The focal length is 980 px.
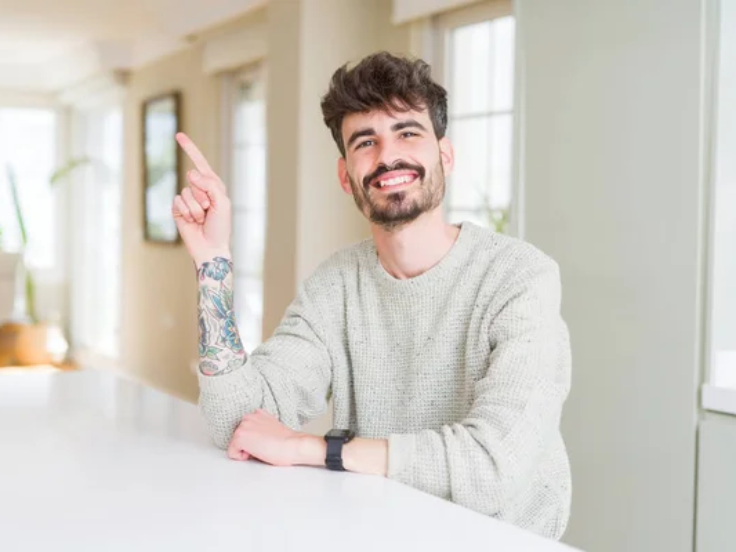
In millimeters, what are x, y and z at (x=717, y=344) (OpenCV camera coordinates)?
(832, 163, 2344)

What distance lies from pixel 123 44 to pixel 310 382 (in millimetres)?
6347

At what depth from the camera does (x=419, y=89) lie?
171 centimetres

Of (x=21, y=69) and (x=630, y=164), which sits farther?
(x=21, y=69)

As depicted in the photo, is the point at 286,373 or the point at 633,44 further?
the point at 633,44

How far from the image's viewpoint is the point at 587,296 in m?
2.67

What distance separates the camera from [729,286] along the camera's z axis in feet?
7.78

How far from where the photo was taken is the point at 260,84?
569 centimetres

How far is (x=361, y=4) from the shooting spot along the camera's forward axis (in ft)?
14.3

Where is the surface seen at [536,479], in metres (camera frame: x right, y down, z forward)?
(0.27, 0.33, 1.59)

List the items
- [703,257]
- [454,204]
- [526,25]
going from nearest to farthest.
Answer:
[703,257]
[526,25]
[454,204]

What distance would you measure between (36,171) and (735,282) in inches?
323

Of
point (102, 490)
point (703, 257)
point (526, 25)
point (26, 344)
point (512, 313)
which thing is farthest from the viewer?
point (26, 344)

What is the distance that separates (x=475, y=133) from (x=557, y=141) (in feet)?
3.35

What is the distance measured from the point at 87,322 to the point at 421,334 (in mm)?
7733

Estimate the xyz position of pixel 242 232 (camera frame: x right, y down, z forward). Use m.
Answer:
(-0.76, -0.26, 5.94)

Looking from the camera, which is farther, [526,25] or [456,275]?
[526,25]

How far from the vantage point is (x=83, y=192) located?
356 inches

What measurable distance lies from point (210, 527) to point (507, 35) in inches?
111

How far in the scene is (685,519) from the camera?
7.85 feet

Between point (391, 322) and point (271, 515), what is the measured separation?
671 mm

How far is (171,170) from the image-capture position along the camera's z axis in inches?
265

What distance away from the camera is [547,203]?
2.83 meters
